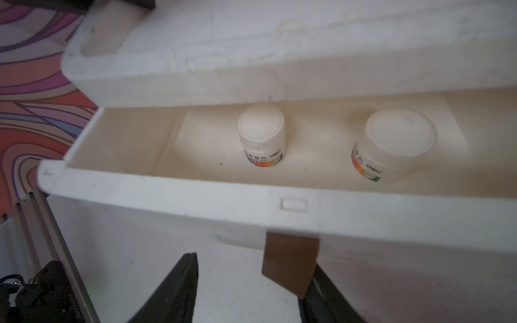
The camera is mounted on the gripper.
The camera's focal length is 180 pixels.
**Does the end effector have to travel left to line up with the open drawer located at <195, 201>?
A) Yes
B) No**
A

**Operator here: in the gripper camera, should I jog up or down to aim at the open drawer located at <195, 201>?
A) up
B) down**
A

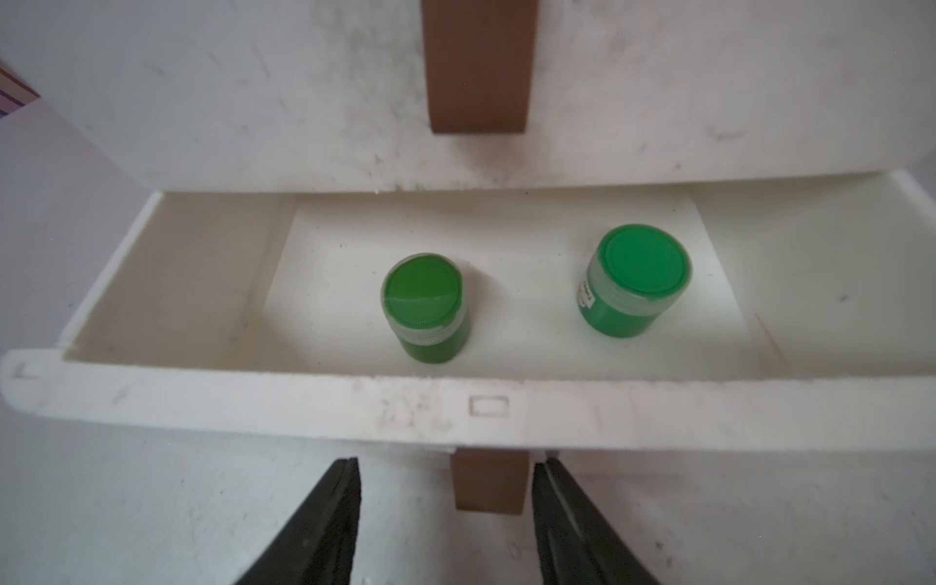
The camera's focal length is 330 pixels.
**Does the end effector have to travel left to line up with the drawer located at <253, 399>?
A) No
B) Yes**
B

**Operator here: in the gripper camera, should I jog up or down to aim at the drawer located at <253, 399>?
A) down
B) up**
B

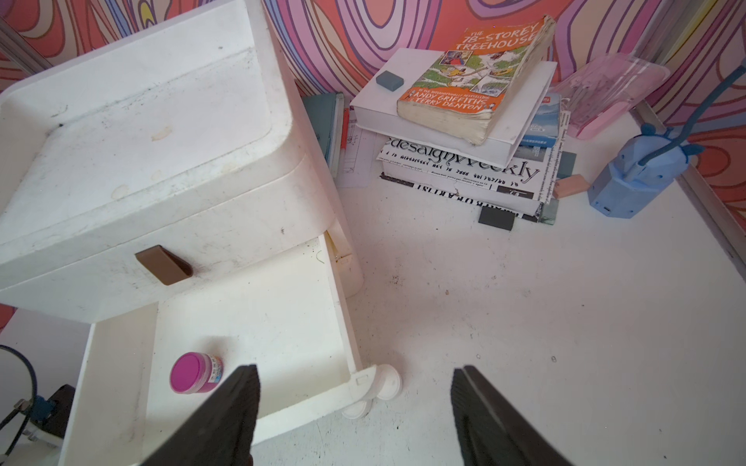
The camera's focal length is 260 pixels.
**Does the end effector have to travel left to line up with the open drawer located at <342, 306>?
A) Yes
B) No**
A

